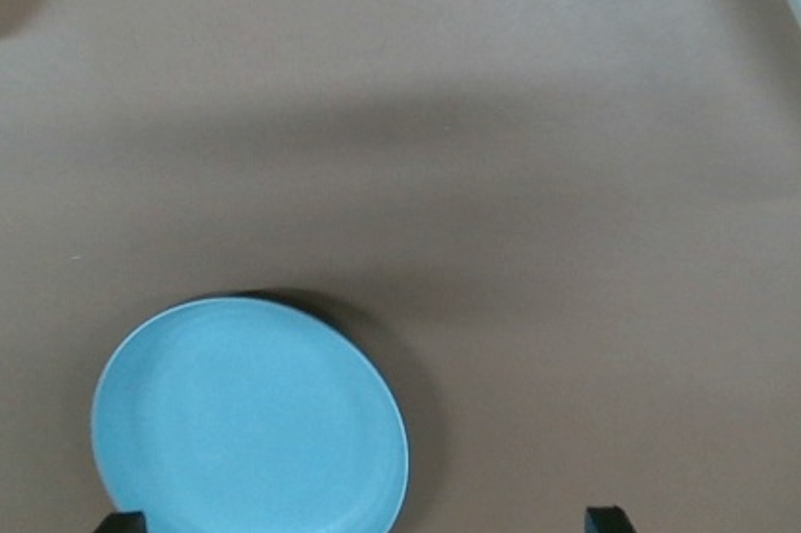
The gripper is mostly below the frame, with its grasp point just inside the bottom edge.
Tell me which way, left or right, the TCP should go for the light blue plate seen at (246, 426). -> For alignment with the light blue plate seen at (246, 426), the direction of travel is left.
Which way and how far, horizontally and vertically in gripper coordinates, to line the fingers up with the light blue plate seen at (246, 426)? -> The sideways and vertical offset from the gripper's axis to the light blue plate seen at (246, 426) is 97mm to the left and 90mm down.
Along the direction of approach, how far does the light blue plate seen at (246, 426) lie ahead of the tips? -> The axial distance from the jaws to the light blue plate seen at (246, 426) is 305mm.
